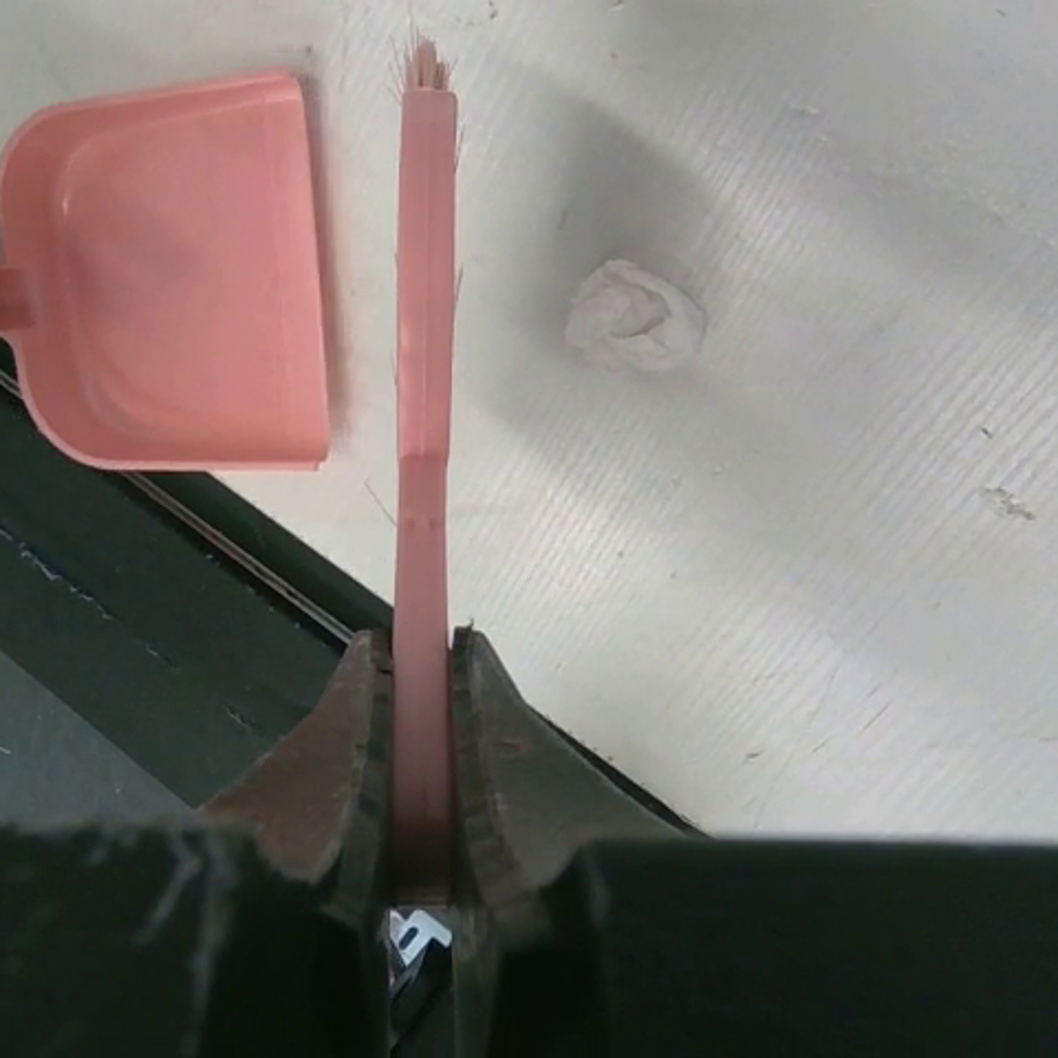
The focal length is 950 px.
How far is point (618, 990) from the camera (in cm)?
3.9
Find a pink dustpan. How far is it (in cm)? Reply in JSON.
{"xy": [150, 298], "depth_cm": 39.7}
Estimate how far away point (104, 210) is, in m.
0.391
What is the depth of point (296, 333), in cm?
38.1
